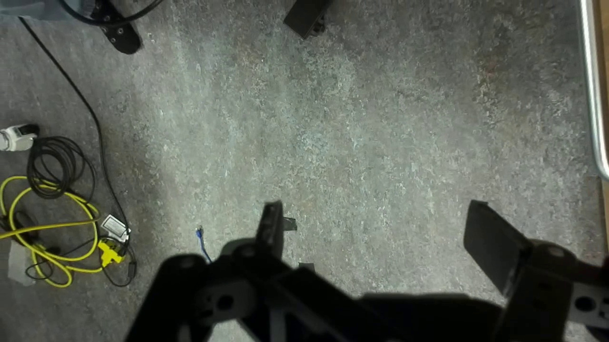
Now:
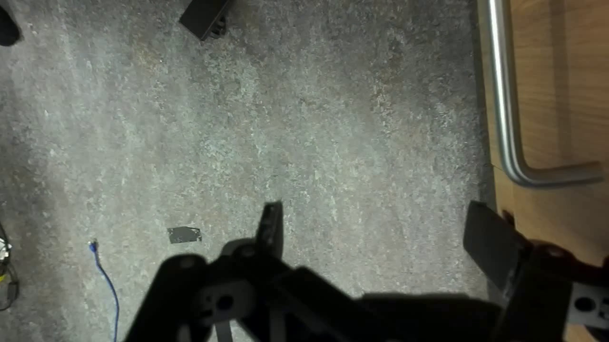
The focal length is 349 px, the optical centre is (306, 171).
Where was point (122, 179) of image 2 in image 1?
[225, 171]
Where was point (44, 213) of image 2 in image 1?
[158, 202]
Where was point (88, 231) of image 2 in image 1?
[195, 218]
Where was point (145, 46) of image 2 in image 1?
[248, 47]
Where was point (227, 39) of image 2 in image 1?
[325, 36]
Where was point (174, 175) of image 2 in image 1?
[272, 168]
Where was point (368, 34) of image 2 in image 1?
[473, 22]
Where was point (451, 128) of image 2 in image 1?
[566, 116]
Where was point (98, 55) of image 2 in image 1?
[206, 58]
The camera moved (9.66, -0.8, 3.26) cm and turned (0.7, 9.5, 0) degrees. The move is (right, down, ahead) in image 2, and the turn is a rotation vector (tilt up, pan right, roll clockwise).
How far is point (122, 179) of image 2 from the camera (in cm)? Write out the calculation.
Match in image 1: (225, 171)
Lens distortion: small
With the camera's turn undone = (225, 171) rotated by (-0.7, -9.5, 0) degrees = (161, 175)
Disparity in x = 161 - 122 = 39 px
Pixels from centre = 161 - 306 = -145 px
Depth = (focal length * move right - pixels from centre * move ahead) / disparity = (349 * 9.66 - (-145) * 3.26) / 39 = (3371.34 - (-472.7)) / 39 = 3844.04 / 39 = 98.6 cm
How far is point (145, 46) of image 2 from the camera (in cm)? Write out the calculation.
Match in image 1: (248, 47)
Lens distortion: small
With the camera's turn undone = (248, 47) rotated by (-0.7, -9.5, 0) degrees = (187, 47)
Disparity in x = 187 - 145 = 42 px
Pixels from centre = 187 - 306 = -119 px
Depth = (focal length * move right - pixels from centre * move ahead) / disparity = (349 * 9.66 - (-119) * 3.26) / 42 = (3371.34 - (-387.94)) / 42 = 3759.28 / 42 = 89.5 cm
